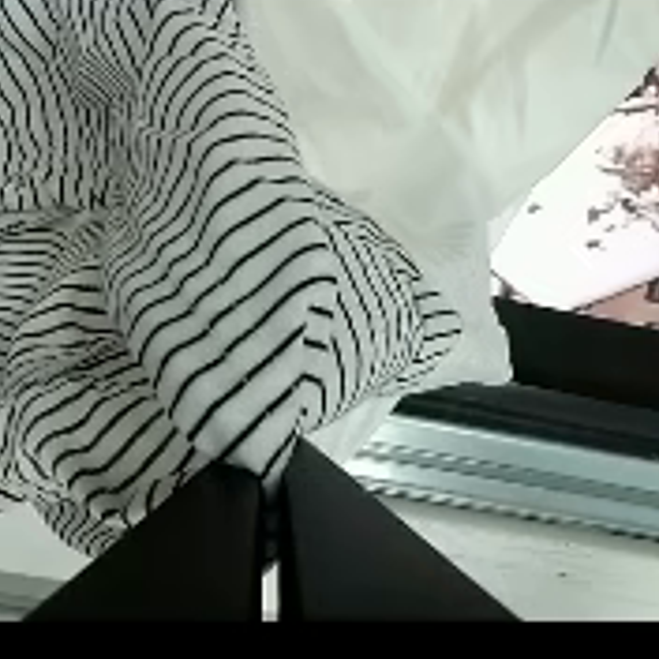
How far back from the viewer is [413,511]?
14.81 inches

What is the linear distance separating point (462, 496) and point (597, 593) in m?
0.080

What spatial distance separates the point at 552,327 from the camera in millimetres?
354

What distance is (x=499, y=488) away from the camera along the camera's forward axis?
0.376 metres

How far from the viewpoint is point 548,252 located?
0.342 meters

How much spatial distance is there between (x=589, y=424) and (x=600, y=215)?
0.090m

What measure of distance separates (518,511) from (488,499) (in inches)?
0.57

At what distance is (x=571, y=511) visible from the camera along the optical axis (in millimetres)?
382

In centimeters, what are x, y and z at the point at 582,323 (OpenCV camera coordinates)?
(10.2, -0.2, 35.5)

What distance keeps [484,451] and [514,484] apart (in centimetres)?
2.1

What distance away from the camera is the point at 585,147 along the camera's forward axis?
1.085 feet

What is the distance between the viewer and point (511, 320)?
0.350 metres

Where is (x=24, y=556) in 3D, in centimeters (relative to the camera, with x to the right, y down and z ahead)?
(-13.4, 9.9, 36.6)

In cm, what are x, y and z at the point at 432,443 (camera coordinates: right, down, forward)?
(4.4, 4.9, 36.8)

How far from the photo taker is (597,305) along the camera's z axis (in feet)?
1.154

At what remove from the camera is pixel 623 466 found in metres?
0.378

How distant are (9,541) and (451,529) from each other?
19.4 centimetres

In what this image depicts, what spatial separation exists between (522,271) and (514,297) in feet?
0.036
